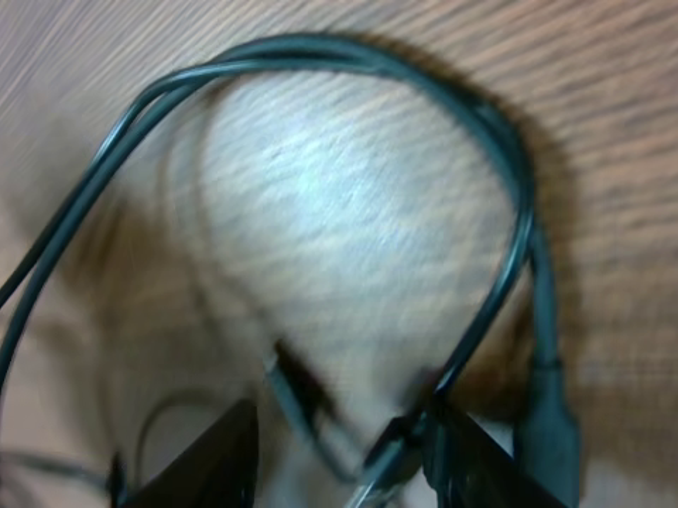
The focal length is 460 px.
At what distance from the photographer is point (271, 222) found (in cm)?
12.0

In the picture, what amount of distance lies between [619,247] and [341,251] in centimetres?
5.8

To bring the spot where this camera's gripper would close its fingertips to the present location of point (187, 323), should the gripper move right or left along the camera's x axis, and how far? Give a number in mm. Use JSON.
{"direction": "left", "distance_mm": 51}

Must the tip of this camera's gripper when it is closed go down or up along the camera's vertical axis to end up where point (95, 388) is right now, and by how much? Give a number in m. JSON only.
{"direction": "down", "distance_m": 0.023}

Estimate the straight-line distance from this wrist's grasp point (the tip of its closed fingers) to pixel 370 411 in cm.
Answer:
2.2

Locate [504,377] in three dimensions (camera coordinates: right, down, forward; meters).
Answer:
(0.034, 0.025, 0.093)

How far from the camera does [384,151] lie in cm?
9.8

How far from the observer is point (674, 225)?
72 millimetres

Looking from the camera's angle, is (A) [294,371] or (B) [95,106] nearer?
(A) [294,371]

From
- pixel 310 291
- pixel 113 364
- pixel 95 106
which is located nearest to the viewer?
pixel 310 291

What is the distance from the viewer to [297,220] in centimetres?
11.5

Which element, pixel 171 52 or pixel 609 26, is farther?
pixel 171 52

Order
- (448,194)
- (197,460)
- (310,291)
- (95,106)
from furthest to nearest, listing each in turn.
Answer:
(95,106) > (310,291) > (448,194) > (197,460)

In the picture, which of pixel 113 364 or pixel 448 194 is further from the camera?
pixel 113 364

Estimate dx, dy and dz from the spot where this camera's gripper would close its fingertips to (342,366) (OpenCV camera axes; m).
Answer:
(-0.001, -0.006, 0.022)

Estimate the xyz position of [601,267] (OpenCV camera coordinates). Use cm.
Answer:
(4.6, 0.2, 7.9)

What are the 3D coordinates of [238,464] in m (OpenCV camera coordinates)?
(-0.017, 0.036, 0.078)

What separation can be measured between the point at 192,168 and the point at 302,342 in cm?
5.9

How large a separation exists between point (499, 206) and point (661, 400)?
0.145ft

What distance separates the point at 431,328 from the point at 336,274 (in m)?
0.026

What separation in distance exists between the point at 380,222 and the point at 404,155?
16mm

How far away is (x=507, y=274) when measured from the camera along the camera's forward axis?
0.083 m

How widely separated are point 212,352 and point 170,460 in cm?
6.1

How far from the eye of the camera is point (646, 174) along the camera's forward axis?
73mm

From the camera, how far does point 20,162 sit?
0.191 meters

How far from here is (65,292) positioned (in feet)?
0.631

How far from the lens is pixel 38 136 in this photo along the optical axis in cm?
17.8
